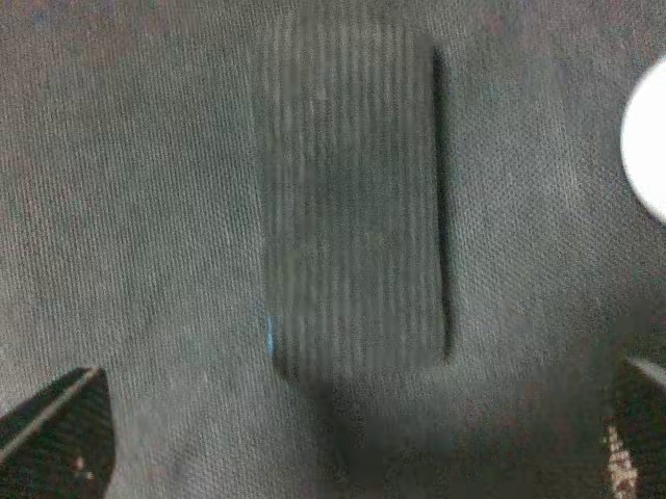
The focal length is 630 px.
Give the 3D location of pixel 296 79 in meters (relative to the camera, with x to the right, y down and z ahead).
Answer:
(-0.012, -0.055, 0.208)

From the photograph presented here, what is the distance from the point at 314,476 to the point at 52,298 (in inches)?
4.24

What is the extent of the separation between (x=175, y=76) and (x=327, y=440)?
0.135 metres

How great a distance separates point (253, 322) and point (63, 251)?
6.9 centimetres

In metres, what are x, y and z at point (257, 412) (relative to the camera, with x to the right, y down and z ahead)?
(-0.026, 0.057, 0.217)

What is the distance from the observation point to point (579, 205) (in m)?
0.222

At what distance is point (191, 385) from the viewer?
8.57 inches

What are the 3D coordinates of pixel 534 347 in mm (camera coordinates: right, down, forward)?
(70, 36, 221)

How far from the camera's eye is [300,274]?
0.209m

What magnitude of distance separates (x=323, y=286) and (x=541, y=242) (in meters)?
0.078

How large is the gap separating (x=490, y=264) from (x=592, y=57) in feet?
0.263

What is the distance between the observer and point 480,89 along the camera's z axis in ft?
0.723

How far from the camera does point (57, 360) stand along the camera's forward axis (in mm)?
216

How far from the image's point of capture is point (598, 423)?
0.222m

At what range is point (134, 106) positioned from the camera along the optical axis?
21.8 cm

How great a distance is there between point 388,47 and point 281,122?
4.3 cm

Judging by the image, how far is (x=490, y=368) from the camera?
0.724 ft

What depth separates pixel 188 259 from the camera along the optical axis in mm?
218
